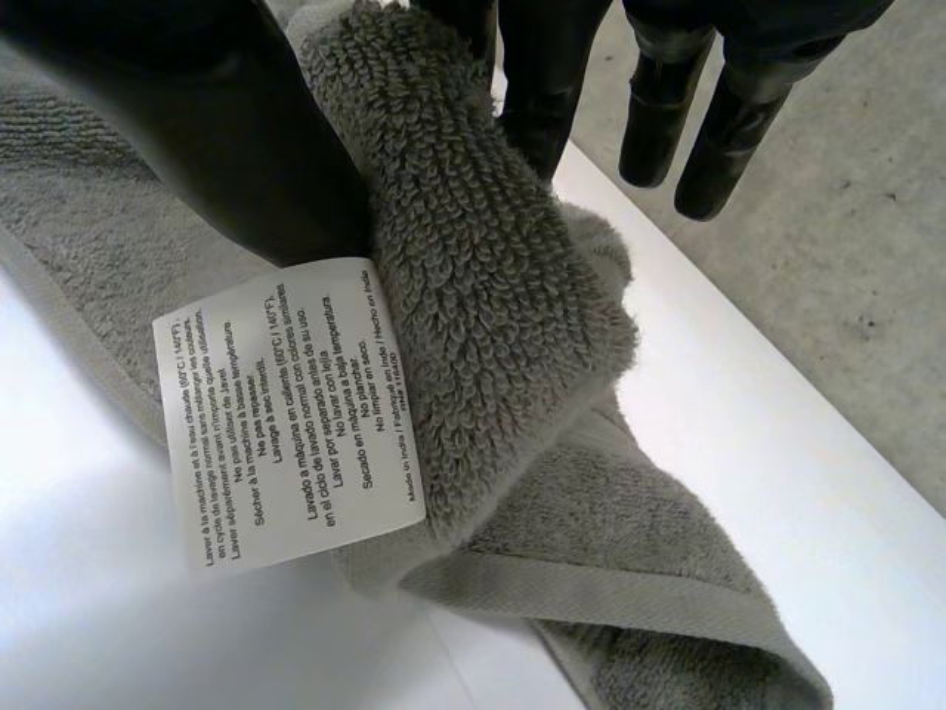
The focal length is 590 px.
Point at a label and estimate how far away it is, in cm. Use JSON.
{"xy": [288, 414], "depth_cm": 9.9}
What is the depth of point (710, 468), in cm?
40.5
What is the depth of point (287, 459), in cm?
9.8
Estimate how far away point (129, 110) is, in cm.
6.6
